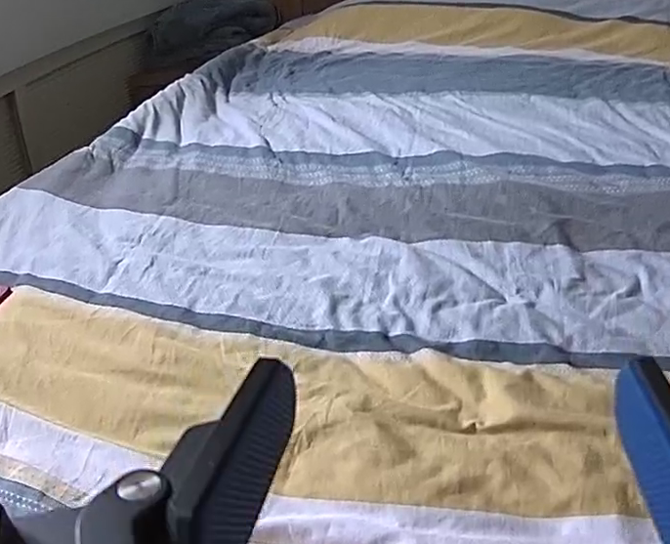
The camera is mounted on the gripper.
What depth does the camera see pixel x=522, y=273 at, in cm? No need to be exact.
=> roughly 63cm
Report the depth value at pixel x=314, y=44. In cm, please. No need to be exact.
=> roughly 162cm
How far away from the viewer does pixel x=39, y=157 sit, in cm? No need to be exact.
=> roughly 171cm
